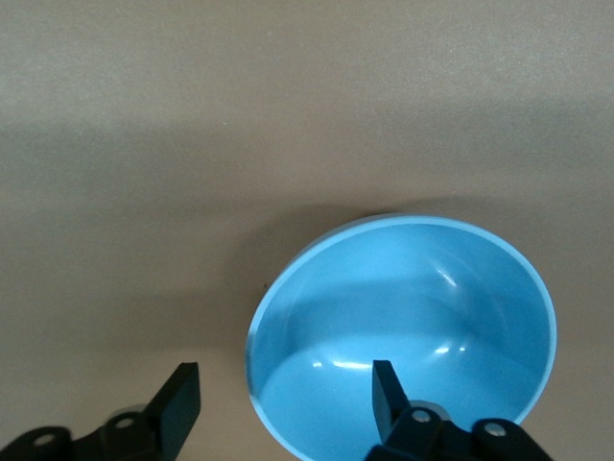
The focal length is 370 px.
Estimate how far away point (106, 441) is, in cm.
10.1
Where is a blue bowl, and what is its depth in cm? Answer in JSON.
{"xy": [429, 295], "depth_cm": 19.7}
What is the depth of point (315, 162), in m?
0.185
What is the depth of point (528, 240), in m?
0.203
